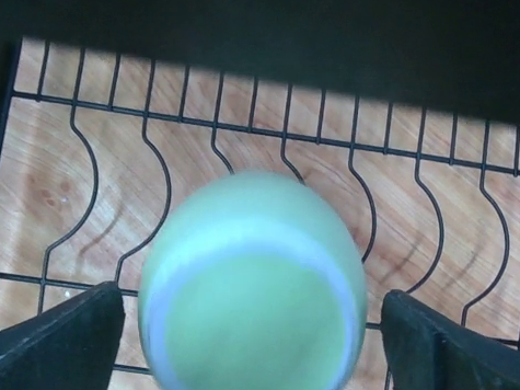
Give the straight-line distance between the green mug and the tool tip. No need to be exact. 4 centimetres
